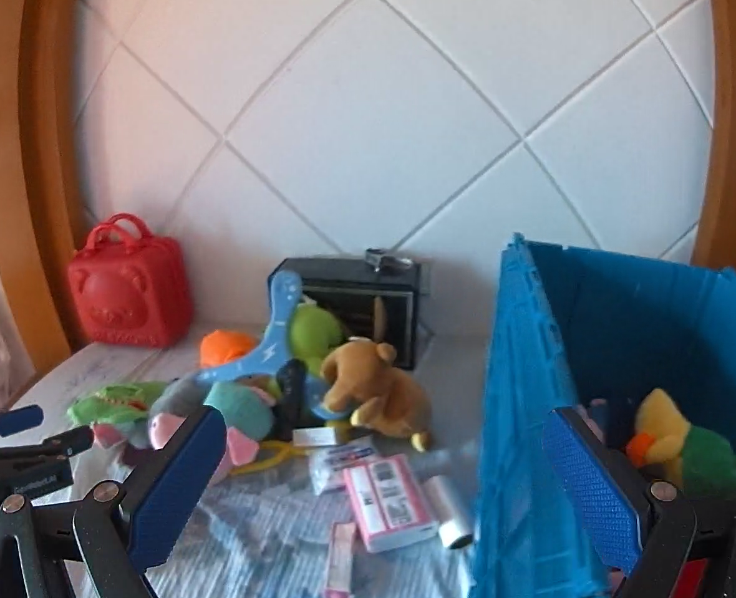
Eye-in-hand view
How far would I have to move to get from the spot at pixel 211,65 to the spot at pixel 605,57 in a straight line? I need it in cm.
roughly 77.9 centimetres
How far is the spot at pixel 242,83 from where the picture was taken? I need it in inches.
roughly 25.1 inches
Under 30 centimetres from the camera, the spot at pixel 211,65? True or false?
false
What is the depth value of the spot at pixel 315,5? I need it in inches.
roughly 22.1 inches
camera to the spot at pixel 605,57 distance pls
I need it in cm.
roughly 53.1 centimetres
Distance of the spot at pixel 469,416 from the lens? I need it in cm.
roughly 61.2 centimetres
